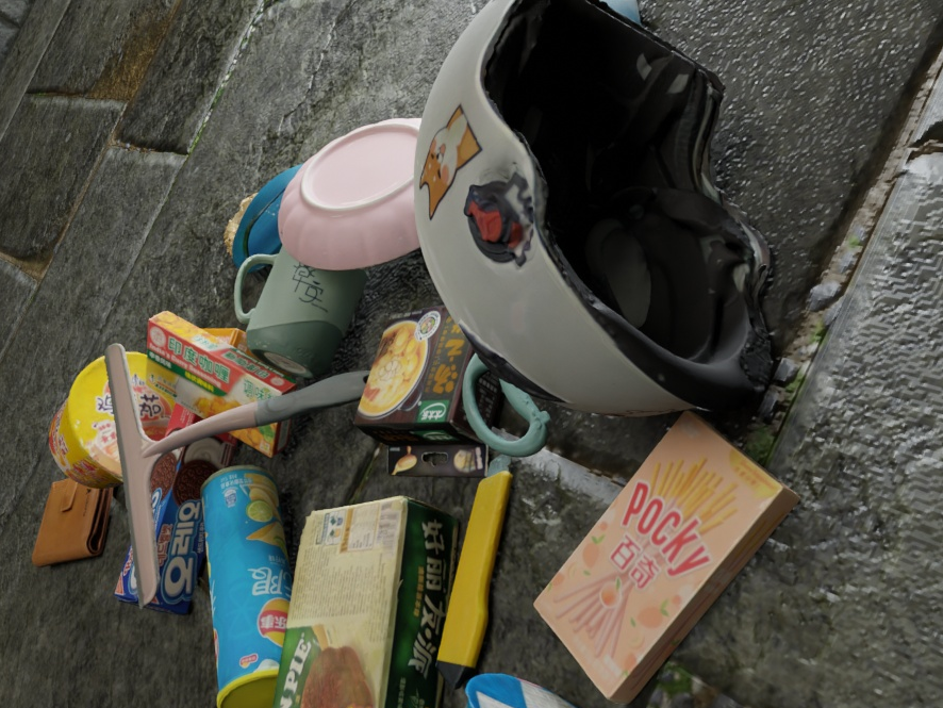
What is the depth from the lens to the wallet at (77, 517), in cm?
114.8
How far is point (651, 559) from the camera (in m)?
0.562
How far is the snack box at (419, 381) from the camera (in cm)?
75.9
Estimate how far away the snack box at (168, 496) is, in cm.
95.5
